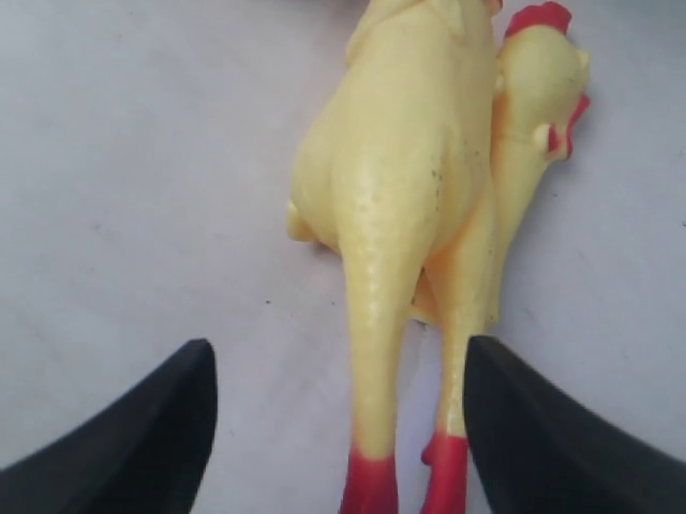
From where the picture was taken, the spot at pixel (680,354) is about two hundred ninety-one millimetres away.
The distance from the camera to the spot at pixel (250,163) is two hundred forty-one millimetres.
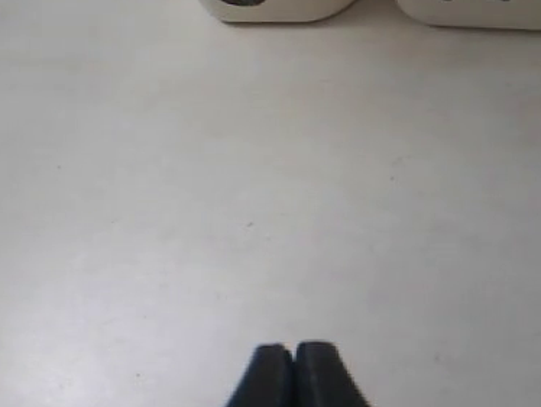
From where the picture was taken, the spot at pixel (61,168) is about five hundred seventy-nine millimetres away.
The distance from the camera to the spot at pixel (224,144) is five hundred twenty-one millimetres.
